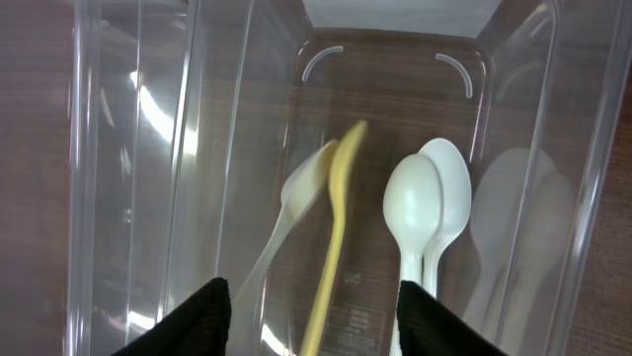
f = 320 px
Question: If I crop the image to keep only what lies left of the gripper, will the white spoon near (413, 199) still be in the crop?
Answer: no

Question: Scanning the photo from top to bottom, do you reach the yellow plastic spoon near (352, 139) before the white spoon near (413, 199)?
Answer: yes

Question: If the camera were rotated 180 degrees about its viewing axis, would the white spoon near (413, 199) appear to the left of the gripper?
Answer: yes

